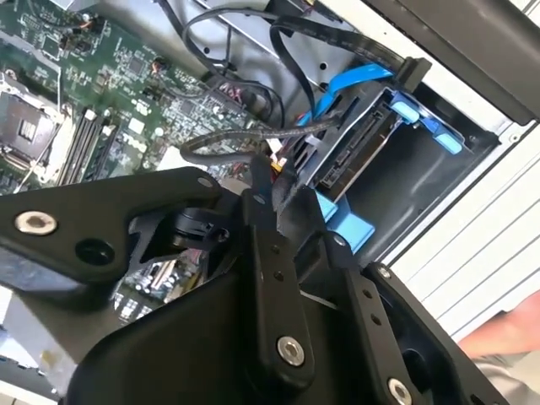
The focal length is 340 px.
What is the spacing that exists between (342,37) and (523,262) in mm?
398

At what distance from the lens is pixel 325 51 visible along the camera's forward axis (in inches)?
8.97

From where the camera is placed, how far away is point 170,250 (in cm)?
10.6

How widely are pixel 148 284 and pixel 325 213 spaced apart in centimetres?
29.9

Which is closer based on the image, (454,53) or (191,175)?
(191,175)

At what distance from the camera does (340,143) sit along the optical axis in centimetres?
21.1

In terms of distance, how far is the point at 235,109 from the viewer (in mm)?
325

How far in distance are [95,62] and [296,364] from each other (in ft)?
1.142

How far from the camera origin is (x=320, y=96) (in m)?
0.246

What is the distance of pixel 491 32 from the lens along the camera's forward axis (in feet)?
0.513

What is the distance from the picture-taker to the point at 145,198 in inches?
3.64

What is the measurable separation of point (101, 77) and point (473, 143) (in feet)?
1.055

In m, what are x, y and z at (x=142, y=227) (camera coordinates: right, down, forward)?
(-0.036, 0.007, 0.094)

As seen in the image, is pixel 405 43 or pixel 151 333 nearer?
pixel 151 333

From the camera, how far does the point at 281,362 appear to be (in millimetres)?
63

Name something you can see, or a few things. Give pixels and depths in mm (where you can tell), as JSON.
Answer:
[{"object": "disk", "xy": [356, 157], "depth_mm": 208}, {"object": "blue wire", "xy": [353, 77]}]

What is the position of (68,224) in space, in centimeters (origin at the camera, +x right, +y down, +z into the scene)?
(-4.3, 0.5, 7.2)

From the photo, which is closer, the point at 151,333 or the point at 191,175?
the point at 151,333
